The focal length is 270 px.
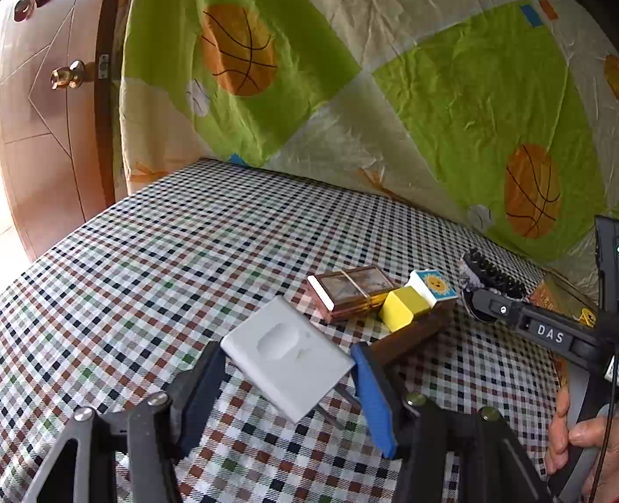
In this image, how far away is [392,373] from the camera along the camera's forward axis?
0.09m

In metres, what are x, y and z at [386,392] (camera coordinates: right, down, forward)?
(0.026, 0.044, 0.075)

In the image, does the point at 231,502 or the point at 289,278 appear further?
the point at 289,278

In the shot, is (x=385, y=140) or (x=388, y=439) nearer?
(x=388, y=439)

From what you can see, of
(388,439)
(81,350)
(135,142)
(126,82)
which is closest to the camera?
(388,439)

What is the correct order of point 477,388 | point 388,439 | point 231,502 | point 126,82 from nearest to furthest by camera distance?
point 388,439, point 231,502, point 477,388, point 126,82

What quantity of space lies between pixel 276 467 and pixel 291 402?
5.7cm

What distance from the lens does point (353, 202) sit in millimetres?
402

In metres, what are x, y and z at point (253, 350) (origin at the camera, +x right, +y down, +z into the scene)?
(-0.022, 0.039, 0.100)

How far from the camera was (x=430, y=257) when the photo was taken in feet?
1.04

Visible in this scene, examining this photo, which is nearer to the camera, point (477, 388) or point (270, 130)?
point (477, 388)

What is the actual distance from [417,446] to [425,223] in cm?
39.4

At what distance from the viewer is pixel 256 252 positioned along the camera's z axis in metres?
0.25

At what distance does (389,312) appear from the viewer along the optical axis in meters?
0.20

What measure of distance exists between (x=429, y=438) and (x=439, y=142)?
15.57 inches

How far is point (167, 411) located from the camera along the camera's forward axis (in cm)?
6.0

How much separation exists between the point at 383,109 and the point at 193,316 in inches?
14.50

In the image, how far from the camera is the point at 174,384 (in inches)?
2.83

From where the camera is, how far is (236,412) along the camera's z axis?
126mm

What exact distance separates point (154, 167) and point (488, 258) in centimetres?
62.2

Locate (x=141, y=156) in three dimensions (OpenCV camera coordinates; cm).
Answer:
(-31.1, -19.1, 41.3)

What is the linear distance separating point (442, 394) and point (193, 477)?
174mm

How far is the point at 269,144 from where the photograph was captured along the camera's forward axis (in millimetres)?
383
